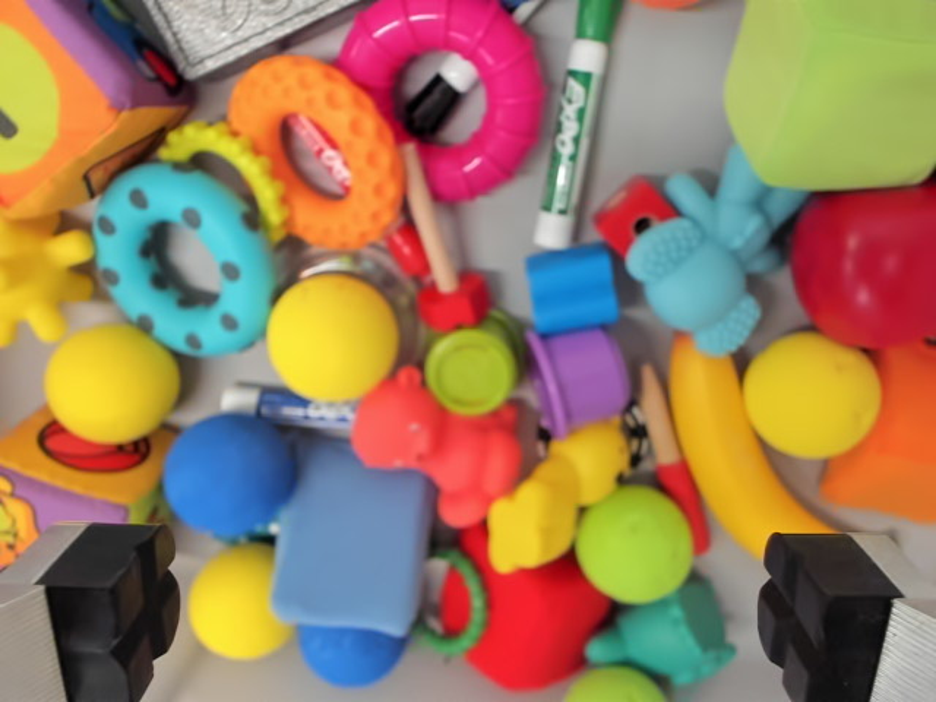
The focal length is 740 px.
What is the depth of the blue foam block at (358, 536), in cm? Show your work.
True size ≈ 7.7 cm
Opposite edges: (281, 525), (427, 547)
Size in pixels = √((427 - 281)² + (547 - 525)²) = 148 px
Depth = focal length · true size / size in pixels = 740 · 7.7 / 148 = 38.5 cm
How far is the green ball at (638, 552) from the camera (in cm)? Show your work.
True size ≈ 5.7 cm
Opposite edges: (603, 500), (668, 594)
Size in pixels = √((668 - 603)² + (594 - 500)²) = 114 px
Depth = focal length · true size / size in pixels = 740 · 5.7 / 114 = 37.0 cm
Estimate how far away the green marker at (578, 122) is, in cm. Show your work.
True size ≈ 1.7 cm
Opposite edges: (557, 118), (593, 126)
Size in pixels = √((593 - 557)² + (126 - 118)²) = 37 px
Depth = focal length · true size / size in pixels = 740 · 1.7 / 37 = 34.0 cm
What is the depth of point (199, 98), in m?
0.359
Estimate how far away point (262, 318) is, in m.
0.354
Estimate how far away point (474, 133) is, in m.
0.345
